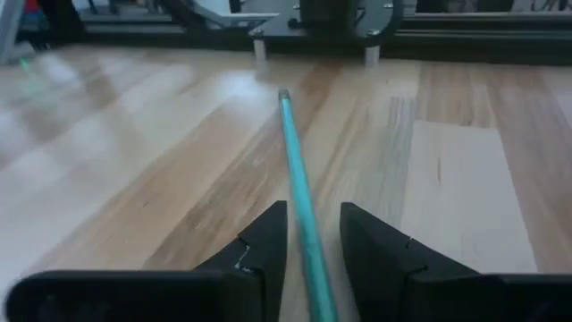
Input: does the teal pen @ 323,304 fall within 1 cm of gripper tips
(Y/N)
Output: N
